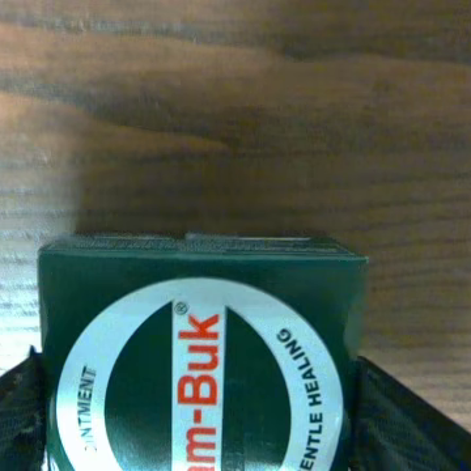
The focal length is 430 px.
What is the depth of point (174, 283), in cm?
7.6
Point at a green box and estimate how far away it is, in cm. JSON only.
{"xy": [203, 325], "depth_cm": 7.7}
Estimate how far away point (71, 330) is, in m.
0.078
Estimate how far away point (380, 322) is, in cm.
10.6
